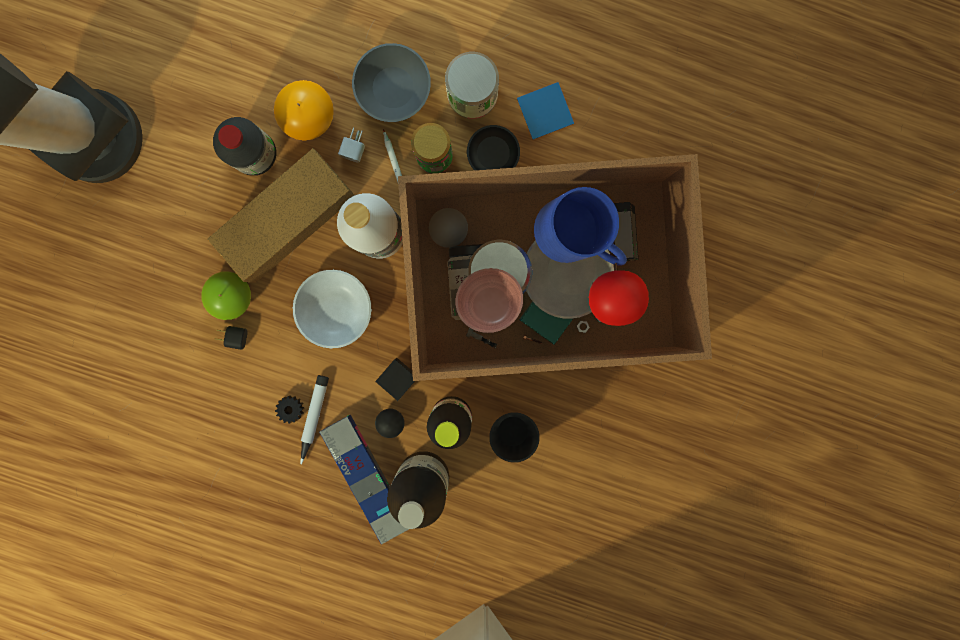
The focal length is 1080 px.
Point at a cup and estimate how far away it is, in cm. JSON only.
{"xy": [514, 437], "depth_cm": 158.4}
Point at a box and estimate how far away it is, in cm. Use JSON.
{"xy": [627, 230], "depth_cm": 150.7}
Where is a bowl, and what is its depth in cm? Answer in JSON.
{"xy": [391, 82], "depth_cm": 157.9}
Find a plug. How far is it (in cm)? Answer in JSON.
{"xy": [234, 337], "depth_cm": 155.8}
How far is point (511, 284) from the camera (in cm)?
144.2
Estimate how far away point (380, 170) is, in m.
1.584
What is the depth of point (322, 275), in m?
1.560
